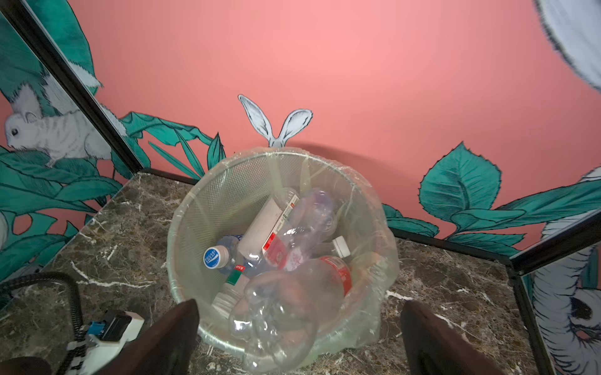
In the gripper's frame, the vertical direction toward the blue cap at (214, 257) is down.
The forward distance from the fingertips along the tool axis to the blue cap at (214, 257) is 7.0 inches.
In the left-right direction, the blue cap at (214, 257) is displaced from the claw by 4.7 inches left.
